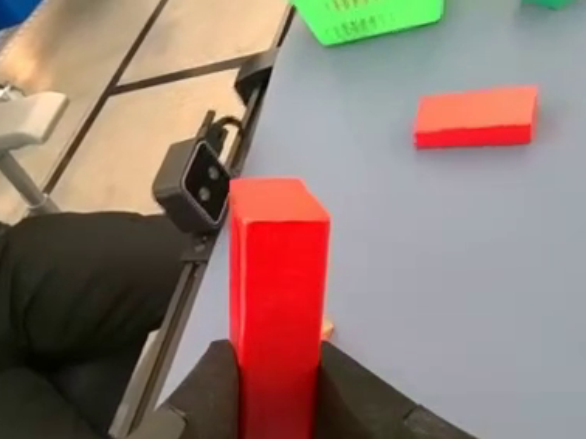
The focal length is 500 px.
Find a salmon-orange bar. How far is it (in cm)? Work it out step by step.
Pixel: (475, 118)
Edge pixels: (475, 92), (477, 145)
Span in the image = sqrt((477 - 475)^2 + (145 - 92)^2) = 53 px
True span: about 3.0 cm
Distance = focal length * true span / span in the image = 500 * 3.0 / 53 = 28.3 cm
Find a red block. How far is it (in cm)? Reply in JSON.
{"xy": [278, 262], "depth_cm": 8.2}
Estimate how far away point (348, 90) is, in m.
0.35
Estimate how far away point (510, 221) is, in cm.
24.3
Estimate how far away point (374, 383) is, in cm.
8.2
